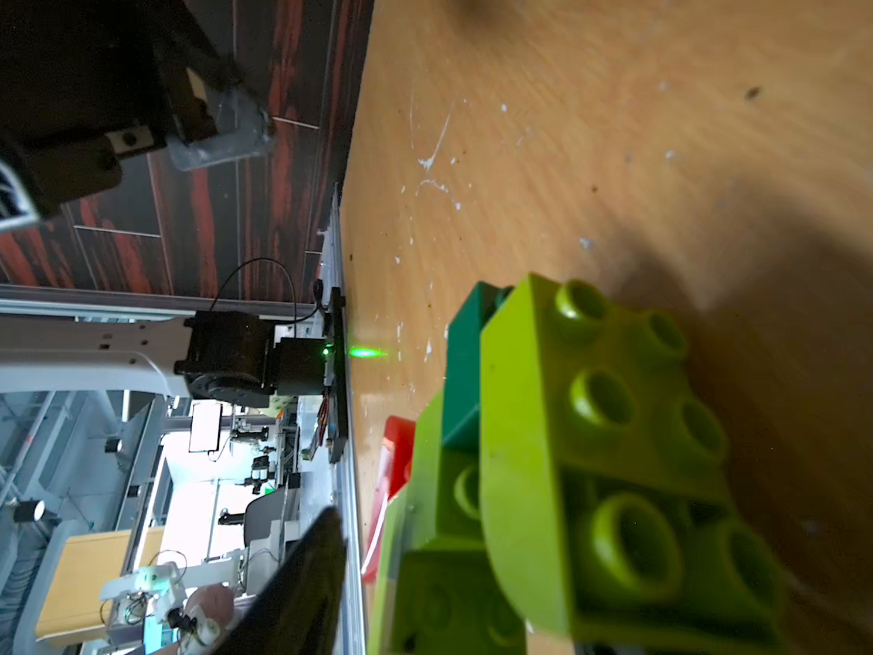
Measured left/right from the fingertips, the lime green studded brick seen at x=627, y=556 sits 0.8 inches right.
